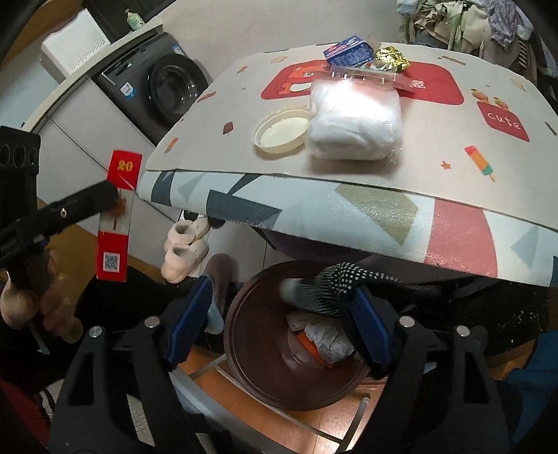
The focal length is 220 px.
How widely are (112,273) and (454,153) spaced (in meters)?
0.335

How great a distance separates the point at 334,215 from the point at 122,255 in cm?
18.4

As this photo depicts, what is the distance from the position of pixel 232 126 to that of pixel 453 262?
37.9 centimetres

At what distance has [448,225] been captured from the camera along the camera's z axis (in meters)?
0.152

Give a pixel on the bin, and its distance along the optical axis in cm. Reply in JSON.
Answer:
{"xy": [244, 370], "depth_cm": 31.0}

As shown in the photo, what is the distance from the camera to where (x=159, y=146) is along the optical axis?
44.5 cm

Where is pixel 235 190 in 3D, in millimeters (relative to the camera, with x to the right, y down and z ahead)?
(-56, -43, 270)

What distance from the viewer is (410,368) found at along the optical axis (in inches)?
1.84

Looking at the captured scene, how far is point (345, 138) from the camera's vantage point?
0.613 ft

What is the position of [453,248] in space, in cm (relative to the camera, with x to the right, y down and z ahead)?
(15.6, 2.2, 14.4)

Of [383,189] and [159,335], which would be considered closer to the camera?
[159,335]

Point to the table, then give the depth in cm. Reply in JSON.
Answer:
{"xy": [314, 217], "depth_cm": 21.4}

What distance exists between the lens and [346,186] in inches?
8.27

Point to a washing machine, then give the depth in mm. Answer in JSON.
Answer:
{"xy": [163, 87], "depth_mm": 916}

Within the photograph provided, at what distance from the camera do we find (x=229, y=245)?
2.838 ft

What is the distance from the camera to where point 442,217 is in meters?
0.157

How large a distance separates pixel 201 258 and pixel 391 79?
89.7 cm

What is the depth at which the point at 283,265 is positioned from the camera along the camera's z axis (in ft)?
1.206

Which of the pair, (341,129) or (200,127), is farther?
(200,127)

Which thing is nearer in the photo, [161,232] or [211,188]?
[211,188]
